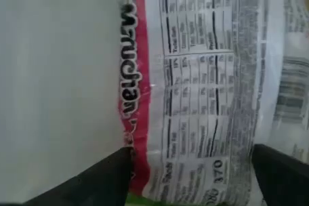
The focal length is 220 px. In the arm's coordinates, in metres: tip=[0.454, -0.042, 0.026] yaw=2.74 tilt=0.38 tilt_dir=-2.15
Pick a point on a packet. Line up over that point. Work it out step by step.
Packet: pixel (220, 102)
Going straight down, the gripper lands at: (190, 159)
Gap right in the picture ≈ 0.012 m
Gap up in the picture ≈ 0.028 m
Picture right, in the arm's axes = (cos(yaw), sin(yaw)) = (cos(2.74), sin(2.74)) = (-0.920, 0.391)
Picture up, in the arm's axes = (-sin(yaw), cos(yaw)) = (-0.391, -0.920)
Move = gap right · picture right + gap up · picture up = 0.012 · (-0.920, 0.391) + 0.028 · (-0.391, -0.920) = (-0.022, -0.021) m
Goal = tip + move = (0.454, -0.042) + (-0.022, -0.021) = (0.432, -0.063) m
Length of the move = √((-0.022)² + (-0.021)²) = 0.030 m
Lined up already (within 0.02 m)? 0.030 ≥ 0.02, so no
